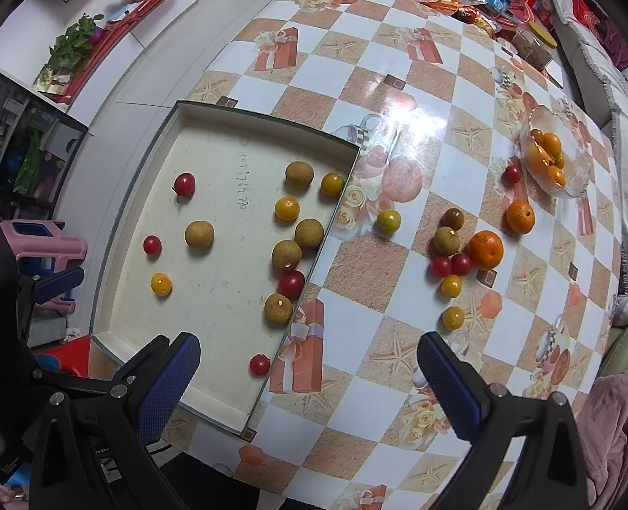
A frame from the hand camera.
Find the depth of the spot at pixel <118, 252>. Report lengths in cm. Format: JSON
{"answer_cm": 22.9}
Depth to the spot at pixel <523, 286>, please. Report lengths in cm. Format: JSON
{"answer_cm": 22.5}
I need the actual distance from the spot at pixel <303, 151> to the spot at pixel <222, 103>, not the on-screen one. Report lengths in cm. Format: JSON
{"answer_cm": 12.5}
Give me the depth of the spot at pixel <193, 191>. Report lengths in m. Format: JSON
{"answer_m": 0.244}
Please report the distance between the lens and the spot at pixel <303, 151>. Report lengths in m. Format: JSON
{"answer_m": 0.244}
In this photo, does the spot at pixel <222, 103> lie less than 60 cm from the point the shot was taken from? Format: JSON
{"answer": true}
